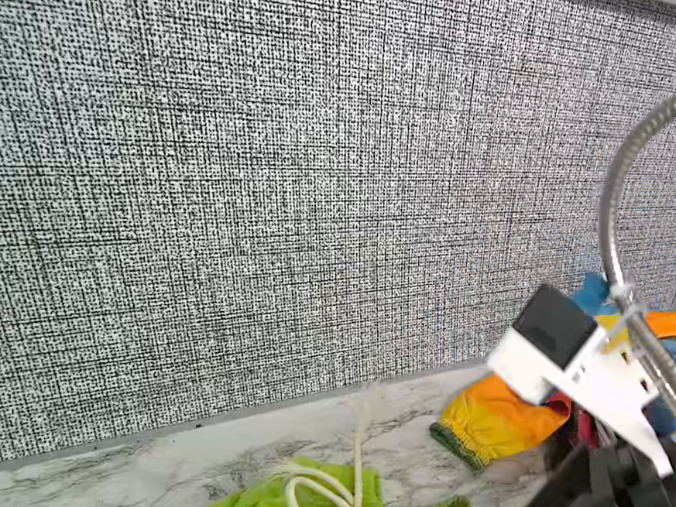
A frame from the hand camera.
| the spot at (195,306) observed depth | 60.6 cm. |
| the spot at (412,487) depth | 49.6 cm. |
| closer: the spot at (47,35) or the spot at (485,258) | The spot at (47,35). |
| the spot at (669,503) distance from viewpoint | 15.7 cm. |
| real distance the spot at (412,487) to the spot at (669,503) | 36.7 cm. |
| the spot at (487,415) camera range | 54.2 cm. |
| the spot at (386,435) depth value | 56.4 cm. |
